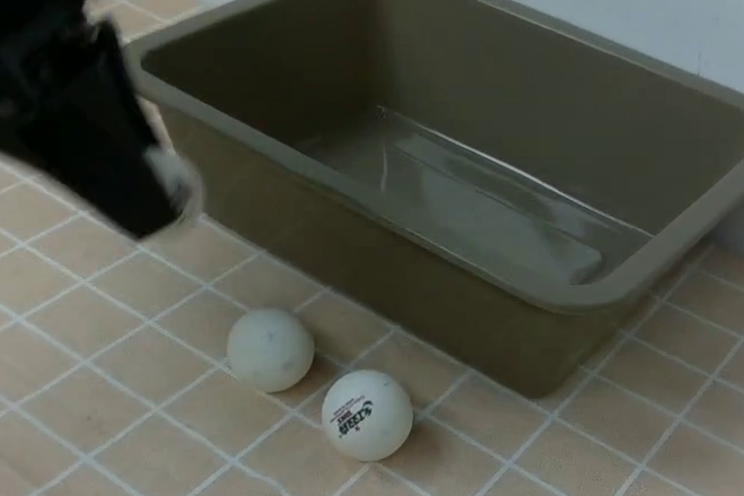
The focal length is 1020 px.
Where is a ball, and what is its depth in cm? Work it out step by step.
Location: (364, 405)
Endpoints: (334, 383), (398, 447)
Size in pixels = sqrt((398 - 334)^2 + (447 - 383)^2) = 91 px
Real size ≈ 4.0 cm
Distance = focal length * real size / size in pixels = 1020 * 4.0 / 91 = 44.8 cm
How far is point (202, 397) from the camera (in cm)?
48.6
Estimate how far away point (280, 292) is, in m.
0.551
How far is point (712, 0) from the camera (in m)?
0.552
